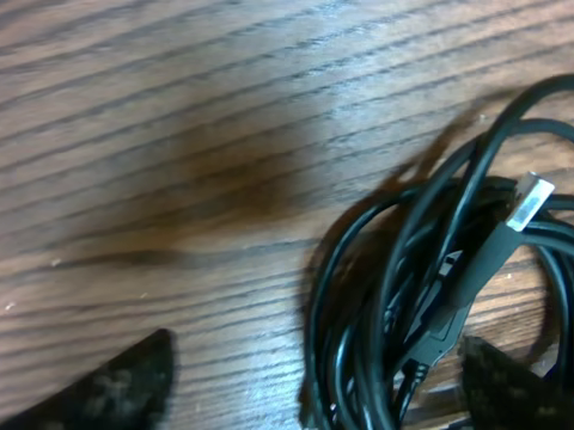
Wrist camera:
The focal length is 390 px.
Operator: Where along the depth axis is the surface at (257, 38), counting from the camera in centimetres? Roughly is fine.
Robot: 11cm
Operator: What's the depth to the surface at (13, 325) in centimetres? Roughly is fine.
Robot: 12cm
Operator: Can you tell how far the surface at (352, 246) is from the camera in centimetres? Roughly is fine.
Robot: 12cm
Operator: Tell me the distance between the camera and the surface at (267, 313). [centimetres] Roughly is fine.
Robot: 13cm
